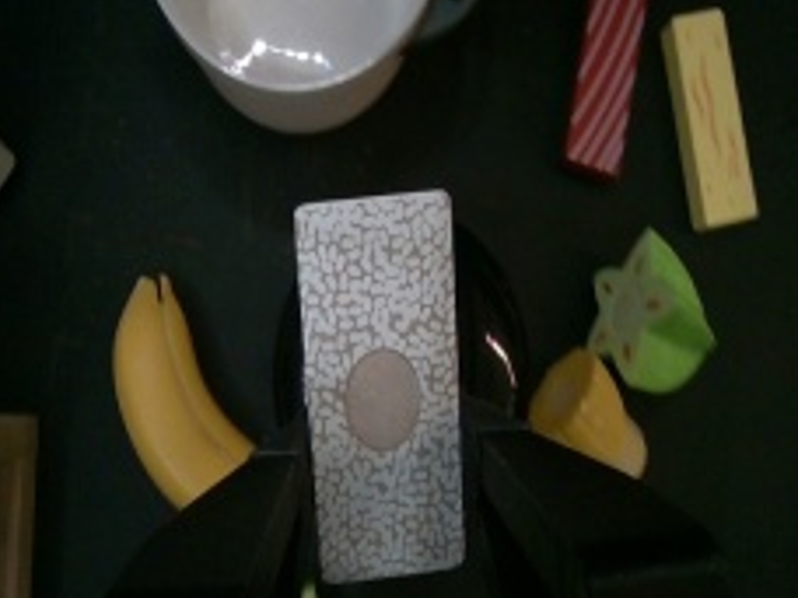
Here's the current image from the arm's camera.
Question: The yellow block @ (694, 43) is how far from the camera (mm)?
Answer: 274 millimetres

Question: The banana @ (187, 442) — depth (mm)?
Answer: 232 millimetres

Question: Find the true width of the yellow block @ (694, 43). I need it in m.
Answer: 0.031 metres

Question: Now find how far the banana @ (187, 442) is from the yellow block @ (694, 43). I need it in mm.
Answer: 284 millimetres

